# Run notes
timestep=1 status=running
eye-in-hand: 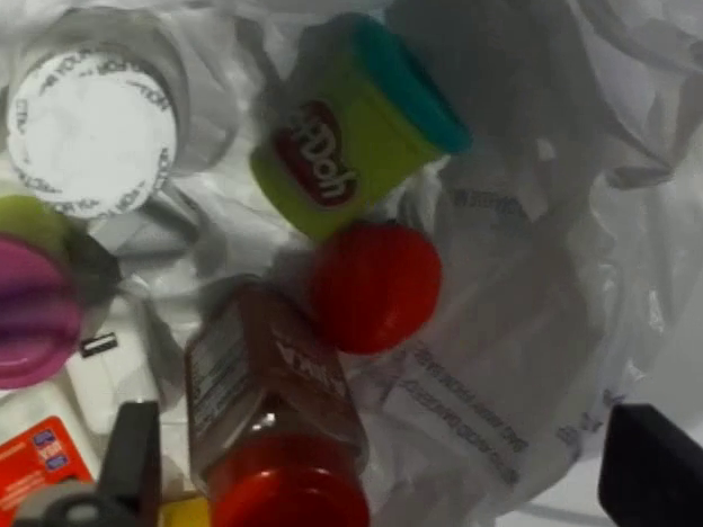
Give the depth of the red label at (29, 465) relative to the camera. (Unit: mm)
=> Roughly 272 millimeters from the viewpoint.
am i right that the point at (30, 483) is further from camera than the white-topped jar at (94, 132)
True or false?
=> true
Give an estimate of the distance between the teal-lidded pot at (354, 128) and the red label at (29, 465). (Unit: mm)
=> It's about 159 millimeters.
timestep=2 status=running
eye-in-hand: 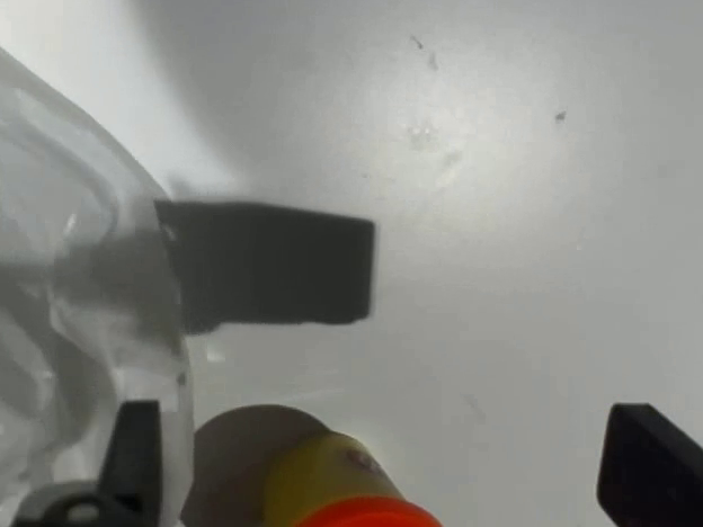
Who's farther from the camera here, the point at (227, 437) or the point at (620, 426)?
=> Farther: the point at (227, 437)
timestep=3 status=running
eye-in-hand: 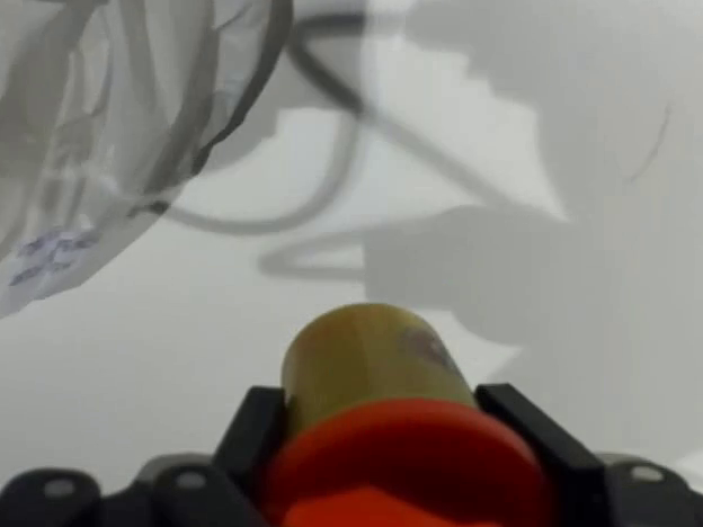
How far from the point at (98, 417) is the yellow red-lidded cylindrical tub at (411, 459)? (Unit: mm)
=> Somewhere around 299 millimeters.
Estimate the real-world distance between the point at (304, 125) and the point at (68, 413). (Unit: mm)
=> 196 millimeters or so.
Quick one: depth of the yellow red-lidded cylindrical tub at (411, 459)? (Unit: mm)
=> Its depth is about 130 millimeters.
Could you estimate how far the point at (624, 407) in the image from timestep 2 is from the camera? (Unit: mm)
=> I'd say 160 millimeters.
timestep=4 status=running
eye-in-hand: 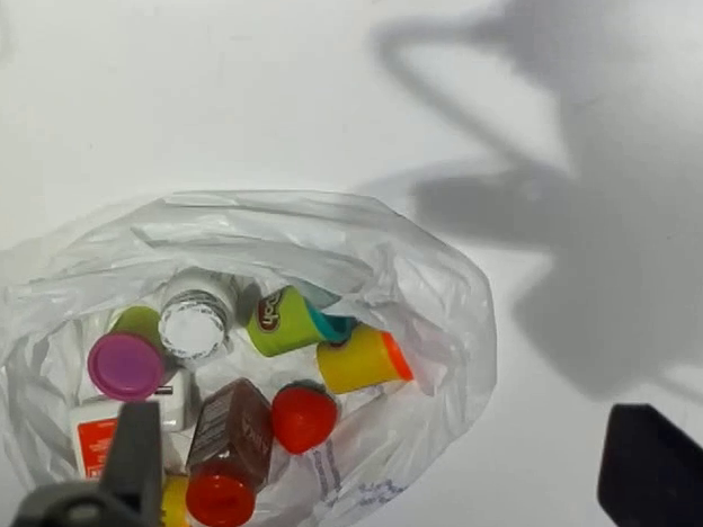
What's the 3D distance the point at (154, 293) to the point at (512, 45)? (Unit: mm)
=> Estimated: 273 millimeters.
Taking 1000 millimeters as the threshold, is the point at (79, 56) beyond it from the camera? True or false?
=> false
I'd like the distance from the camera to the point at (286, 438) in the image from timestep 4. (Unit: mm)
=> Approximately 557 millimeters.
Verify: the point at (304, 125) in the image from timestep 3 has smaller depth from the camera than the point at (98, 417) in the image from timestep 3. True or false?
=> true
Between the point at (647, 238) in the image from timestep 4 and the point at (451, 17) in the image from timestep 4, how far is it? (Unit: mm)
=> My estimate is 185 millimeters.
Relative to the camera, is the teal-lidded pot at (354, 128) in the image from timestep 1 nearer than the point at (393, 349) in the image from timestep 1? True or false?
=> true
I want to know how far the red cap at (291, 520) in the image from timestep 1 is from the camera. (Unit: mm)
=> Maybe 218 millimeters.
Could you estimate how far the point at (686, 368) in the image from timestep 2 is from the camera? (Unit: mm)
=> About 272 millimeters.
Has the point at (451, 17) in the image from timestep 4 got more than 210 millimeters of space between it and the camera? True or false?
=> true
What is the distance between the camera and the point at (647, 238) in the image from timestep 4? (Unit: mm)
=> Looks like 546 millimeters.
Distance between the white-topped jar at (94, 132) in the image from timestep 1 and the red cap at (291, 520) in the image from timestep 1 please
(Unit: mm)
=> They're about 113 millimeters apart.
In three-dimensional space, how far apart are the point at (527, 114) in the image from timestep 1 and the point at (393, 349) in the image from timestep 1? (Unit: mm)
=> Estimated: 86 millimeters.
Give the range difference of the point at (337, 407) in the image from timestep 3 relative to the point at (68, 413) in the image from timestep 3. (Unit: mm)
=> Just about -258 millimeters.
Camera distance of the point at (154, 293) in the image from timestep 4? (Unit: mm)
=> Maybe 559 millimeters.
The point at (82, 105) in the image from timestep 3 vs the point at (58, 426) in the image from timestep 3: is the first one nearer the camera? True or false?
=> true
